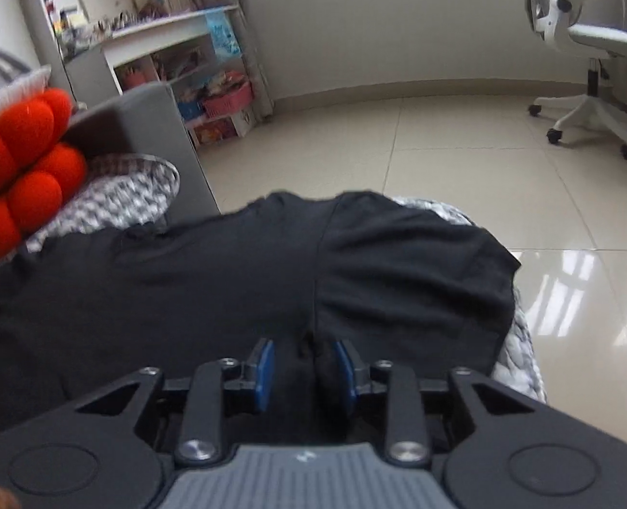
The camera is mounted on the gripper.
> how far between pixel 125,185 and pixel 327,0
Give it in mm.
About 1665 mm
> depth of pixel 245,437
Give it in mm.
About 154 mm
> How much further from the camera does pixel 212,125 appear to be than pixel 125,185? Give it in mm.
About 1280 mm
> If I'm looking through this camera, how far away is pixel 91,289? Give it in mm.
About 294 mm
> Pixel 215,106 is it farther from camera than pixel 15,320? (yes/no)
Yes
